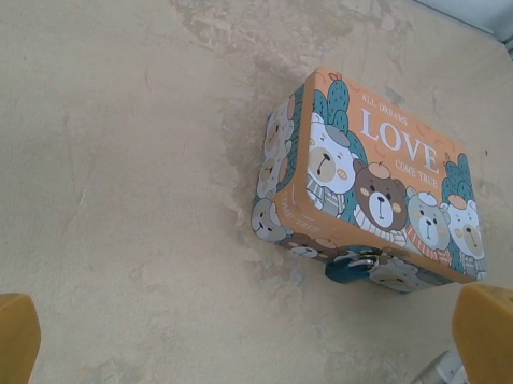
The horizontal offset in the image from the tool tip to the orange tin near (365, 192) is 0.09 m to the right.
For the fingertips to be even with the orange tin, the arm must advance 0.18 m.
